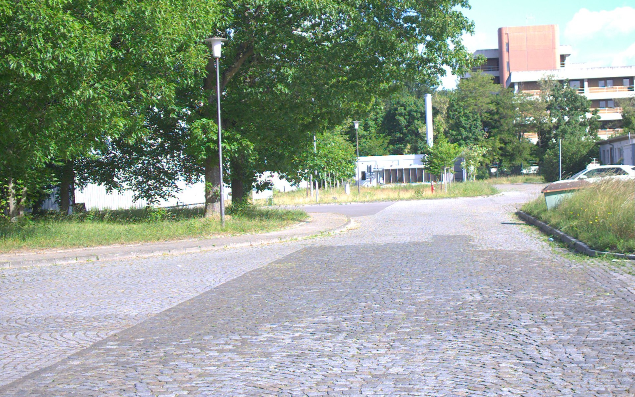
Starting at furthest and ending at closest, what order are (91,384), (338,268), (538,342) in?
(338,268), (538,342), (91,384)

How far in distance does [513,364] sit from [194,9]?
700 inches

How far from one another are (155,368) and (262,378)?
43.6 inches

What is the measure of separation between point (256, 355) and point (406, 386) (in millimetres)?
1942

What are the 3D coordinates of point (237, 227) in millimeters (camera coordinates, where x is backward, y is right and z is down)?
(-30877, -2118, 889)

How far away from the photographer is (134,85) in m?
23.8

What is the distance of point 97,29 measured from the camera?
23.1 metres

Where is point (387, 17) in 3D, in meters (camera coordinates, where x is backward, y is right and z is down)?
(-35.36, 2.24, -5.48)

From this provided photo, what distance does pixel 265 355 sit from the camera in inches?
380

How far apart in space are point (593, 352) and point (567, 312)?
254 centimetres

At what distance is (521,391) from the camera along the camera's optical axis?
304 inches

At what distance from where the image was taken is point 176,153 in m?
38.4

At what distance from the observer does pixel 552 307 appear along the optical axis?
12654mm

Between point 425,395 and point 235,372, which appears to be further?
point 235,372

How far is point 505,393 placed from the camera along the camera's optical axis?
7657mm

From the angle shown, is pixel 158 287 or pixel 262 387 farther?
pixel 158 287

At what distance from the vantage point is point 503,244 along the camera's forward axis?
960 inches

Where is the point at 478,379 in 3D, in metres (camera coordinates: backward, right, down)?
(-8.21, 1.18, 1.33)

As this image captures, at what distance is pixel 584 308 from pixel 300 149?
97.7ft

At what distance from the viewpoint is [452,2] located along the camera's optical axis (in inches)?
1350

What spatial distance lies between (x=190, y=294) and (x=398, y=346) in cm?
566

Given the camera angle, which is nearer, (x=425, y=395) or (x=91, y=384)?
(x=425, y=395)

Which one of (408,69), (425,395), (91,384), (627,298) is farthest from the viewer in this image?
(408,69)
